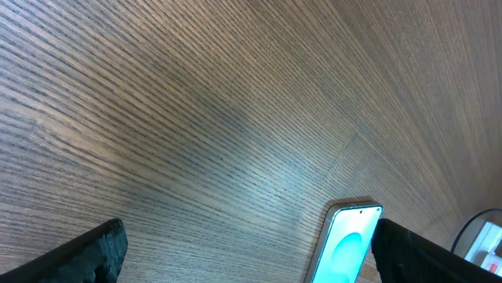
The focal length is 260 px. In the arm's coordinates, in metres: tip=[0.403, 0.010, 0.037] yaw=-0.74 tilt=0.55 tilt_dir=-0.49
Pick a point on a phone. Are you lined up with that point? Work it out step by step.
Phone: pixel (349, 226)
Going straight down, the gripper lands at: (200, 177)
Error right in the picture: about 0.127 m
Error up in the picture: about -0.075 m
Picture right, in the arm's axes = (cos(yaw), sin(yaw)) = (cos(-0.74), sin(-0.74)) = (0.738, -0.674)
Picture up, in the arm's axes = (-sin(yaw), cos(yaw)) = (0.674, 0.738)
Move = error right * picture right + error up * picture up = 0.127 * (0.738, -0.674) + (-0.075) * (0.674, 0.738) = (0.043, -0.141) m
New position = tip + move = (0.403, 0.010) + (0.043, -0.141) = (0.446, -0.131) m
Length of the move = sqrt(0.043^2 + (-0.141)^2) = 0.147 m
Lined up (within 0.02 m)? 0.147 >= 0.02, so no
